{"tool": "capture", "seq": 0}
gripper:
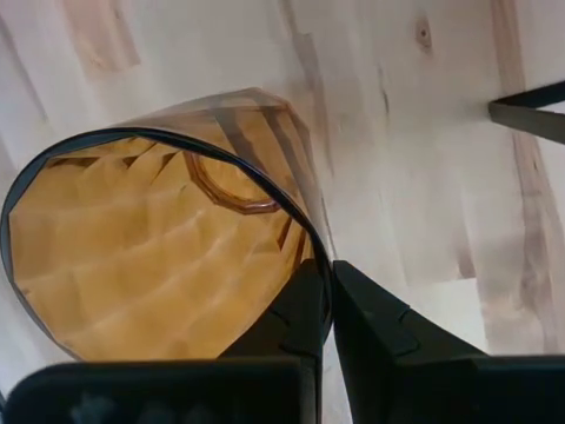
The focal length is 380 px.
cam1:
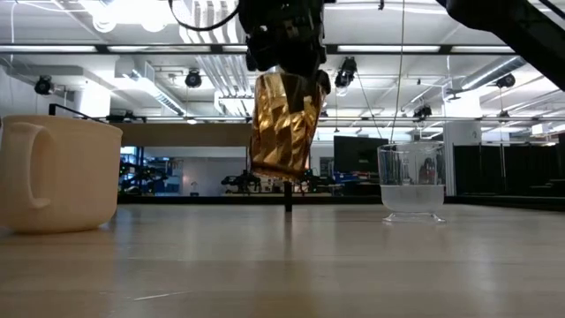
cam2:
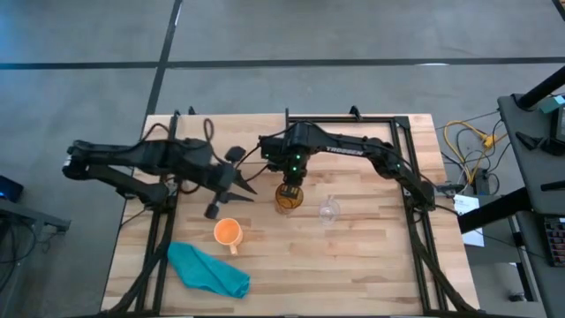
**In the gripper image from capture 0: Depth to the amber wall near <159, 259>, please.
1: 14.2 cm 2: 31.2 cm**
1

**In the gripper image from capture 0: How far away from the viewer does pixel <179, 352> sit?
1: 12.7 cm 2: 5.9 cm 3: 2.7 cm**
1

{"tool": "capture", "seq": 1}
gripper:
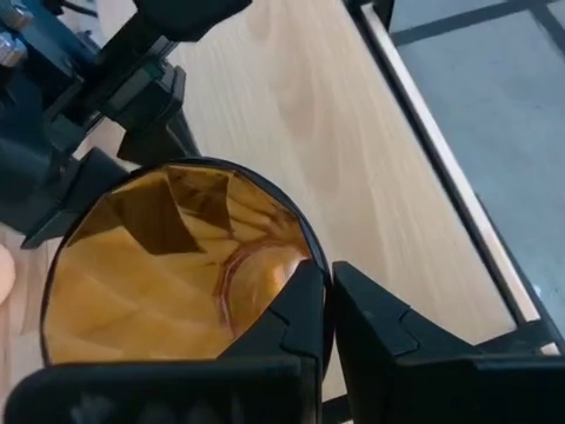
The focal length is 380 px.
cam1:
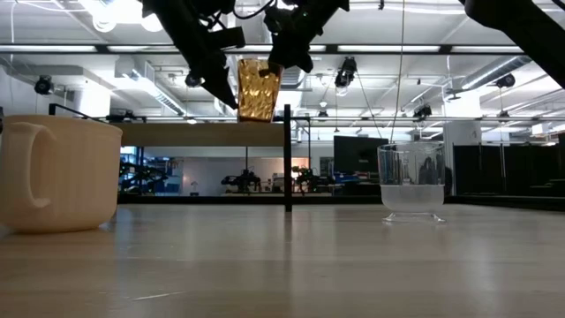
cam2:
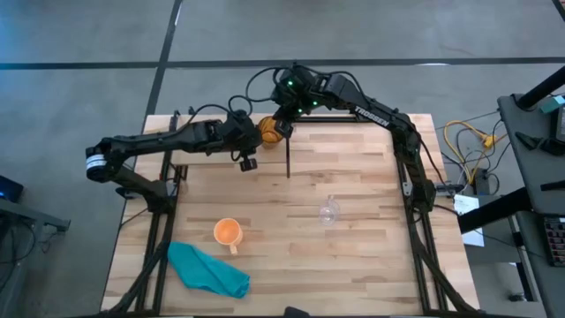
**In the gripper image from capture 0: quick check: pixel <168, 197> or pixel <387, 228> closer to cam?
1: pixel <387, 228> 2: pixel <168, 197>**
2

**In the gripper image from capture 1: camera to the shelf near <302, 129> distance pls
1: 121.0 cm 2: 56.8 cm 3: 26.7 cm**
3

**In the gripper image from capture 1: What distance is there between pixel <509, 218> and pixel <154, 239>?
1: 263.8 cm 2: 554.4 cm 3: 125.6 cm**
3

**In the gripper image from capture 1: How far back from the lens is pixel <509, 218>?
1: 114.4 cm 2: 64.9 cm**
1

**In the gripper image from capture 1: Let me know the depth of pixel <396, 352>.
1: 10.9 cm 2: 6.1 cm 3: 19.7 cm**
2

